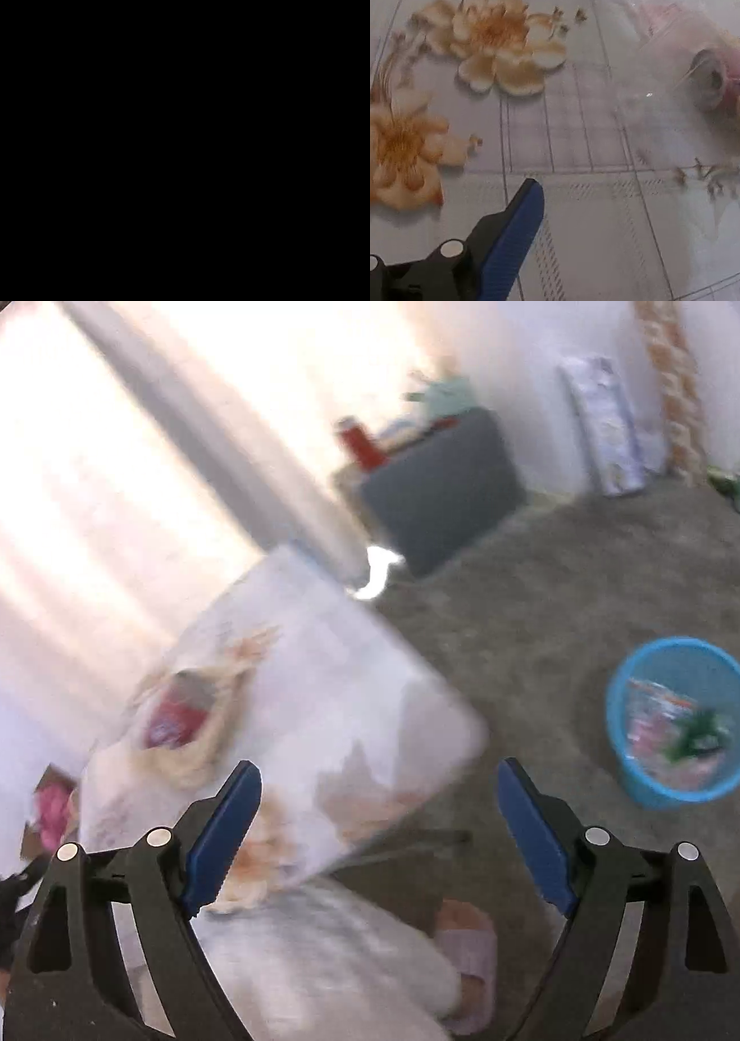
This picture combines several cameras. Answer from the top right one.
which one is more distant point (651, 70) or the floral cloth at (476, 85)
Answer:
point (651, 70)
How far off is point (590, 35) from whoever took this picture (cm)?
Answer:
29.5 cm
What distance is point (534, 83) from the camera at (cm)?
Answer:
25.1 cm
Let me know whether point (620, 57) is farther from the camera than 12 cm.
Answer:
yep
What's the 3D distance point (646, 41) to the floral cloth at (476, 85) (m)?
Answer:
0.191 m
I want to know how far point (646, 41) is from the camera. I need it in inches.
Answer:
12.6 in
